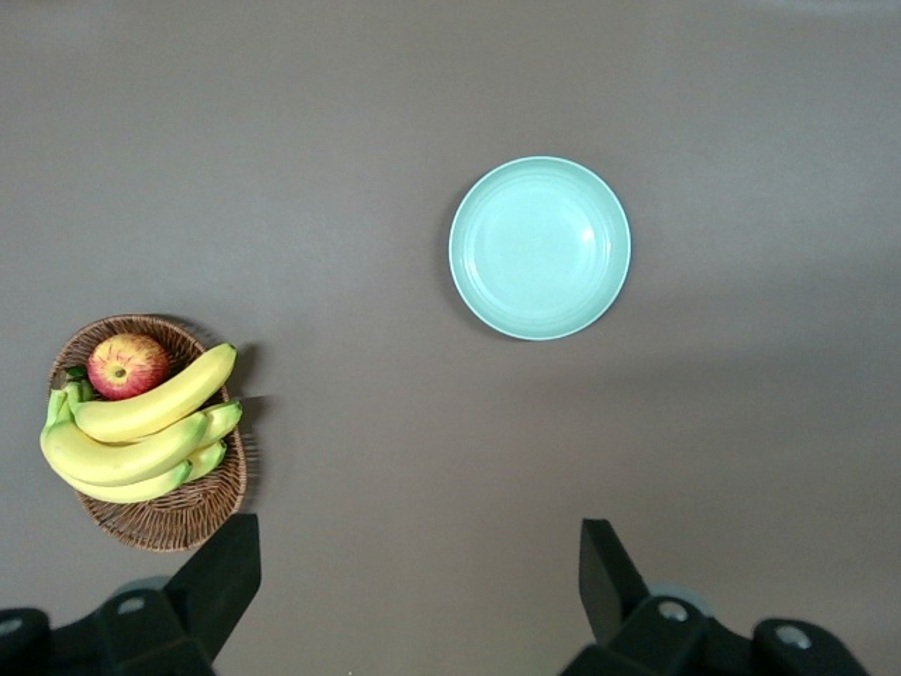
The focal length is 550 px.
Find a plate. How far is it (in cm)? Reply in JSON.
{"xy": [539, 247], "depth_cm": 61.4}
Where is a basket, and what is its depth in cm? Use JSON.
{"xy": [176, 521], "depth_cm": 64.8}
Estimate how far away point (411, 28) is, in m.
0.590
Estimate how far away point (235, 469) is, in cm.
63.0
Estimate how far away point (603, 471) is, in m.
0.652
